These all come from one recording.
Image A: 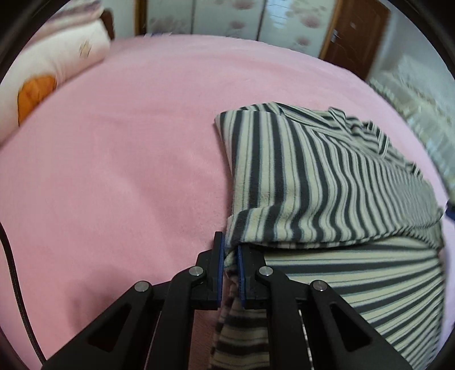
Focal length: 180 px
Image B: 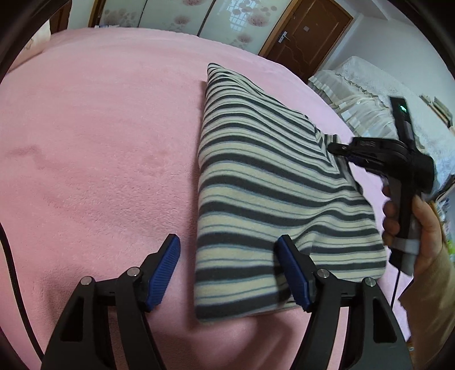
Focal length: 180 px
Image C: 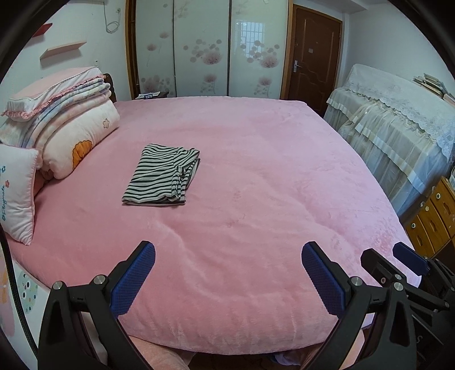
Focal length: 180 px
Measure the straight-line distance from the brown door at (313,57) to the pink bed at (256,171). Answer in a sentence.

In the real scene, the brown door at (313,57) and the pink bed at (256,171) are separated by 2.809m, point to point.

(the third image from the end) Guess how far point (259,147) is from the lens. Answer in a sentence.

The camera is separated from point (259,147) by 0.156m.

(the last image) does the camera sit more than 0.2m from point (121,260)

yes

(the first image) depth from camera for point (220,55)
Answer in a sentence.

The camera sees point (220,55) at a depth of 0.461m.

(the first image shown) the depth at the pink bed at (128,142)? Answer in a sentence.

From where the picture was taken, the pink bed at (128,142) is about 0.177m away.

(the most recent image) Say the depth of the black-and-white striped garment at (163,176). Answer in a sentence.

The distance between the camera and the black-and-white striped garment at (163,176) comes out to 0.540m.

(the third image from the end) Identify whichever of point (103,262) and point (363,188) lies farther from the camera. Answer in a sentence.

Comparing point (103,262) with point (363,188), the object at greater depth is point (363,188).

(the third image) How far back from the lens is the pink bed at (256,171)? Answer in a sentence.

Along the camera's viewing axis, the pink bed at (256,171) is 0.631m out.

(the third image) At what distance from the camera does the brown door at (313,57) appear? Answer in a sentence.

The camera depth at the brown door at (313,57) is 1.934m.

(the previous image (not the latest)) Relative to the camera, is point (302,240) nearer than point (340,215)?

yes

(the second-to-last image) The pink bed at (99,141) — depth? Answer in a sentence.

The pink bed at (99,141) lies at roughly 0.129m from the camera.

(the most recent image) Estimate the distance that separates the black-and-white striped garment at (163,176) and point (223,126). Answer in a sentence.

The distance from the black-and-white striped garment at (163,176) to point (223,126) is 0.553m.

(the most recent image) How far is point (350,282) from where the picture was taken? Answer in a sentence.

The camera is separated from point (350,282) by 0.086m.

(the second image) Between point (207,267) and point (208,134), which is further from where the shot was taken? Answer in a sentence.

Between point (208,134) and point (207,267), the more distant from the lens is point (208,134).

